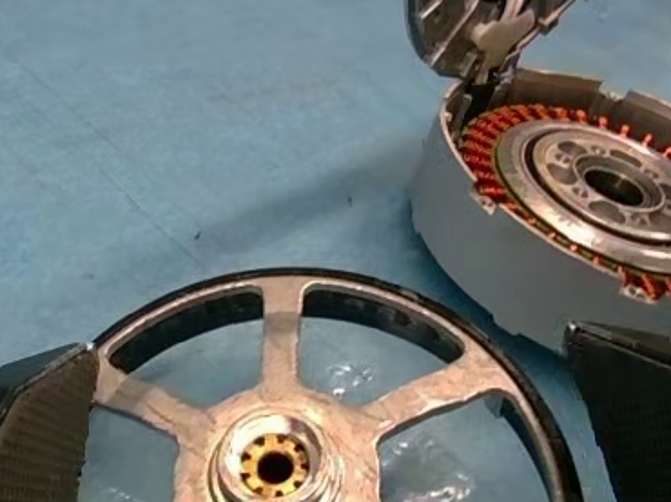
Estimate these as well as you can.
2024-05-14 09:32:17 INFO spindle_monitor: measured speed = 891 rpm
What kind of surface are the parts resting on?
A flat blue surface

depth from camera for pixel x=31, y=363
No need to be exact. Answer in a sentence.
The depth is 9cm.

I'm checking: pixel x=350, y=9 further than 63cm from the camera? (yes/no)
no

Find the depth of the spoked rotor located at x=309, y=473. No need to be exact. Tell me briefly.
Depth: 10cm.

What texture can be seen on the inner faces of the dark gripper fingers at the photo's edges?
They have a fine, ridged or grid-like texture.

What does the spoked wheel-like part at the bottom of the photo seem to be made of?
Metal

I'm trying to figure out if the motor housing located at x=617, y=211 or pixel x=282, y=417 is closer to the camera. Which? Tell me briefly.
Closer: pixel x=282, y=417

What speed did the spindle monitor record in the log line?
The spindle monitor recorded a speed of 891 rpm.

